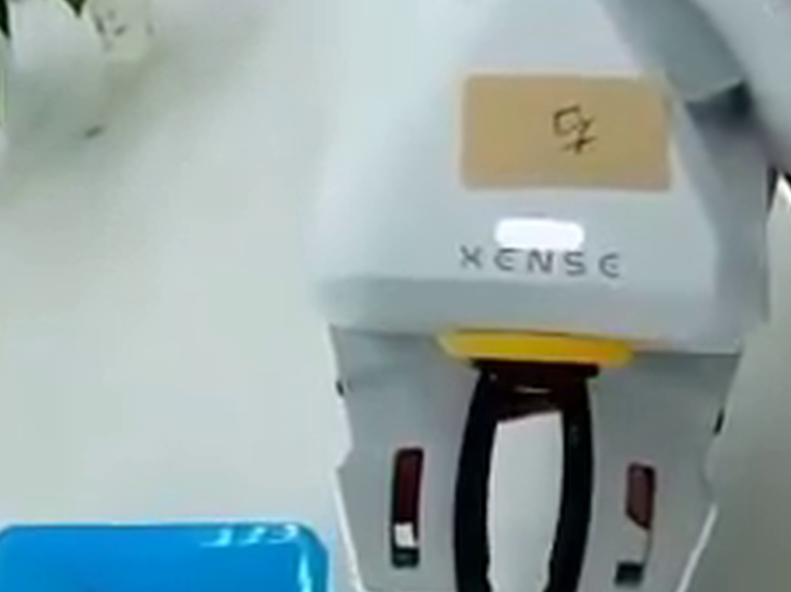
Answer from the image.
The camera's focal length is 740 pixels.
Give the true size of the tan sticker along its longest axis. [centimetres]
2.6 cm.
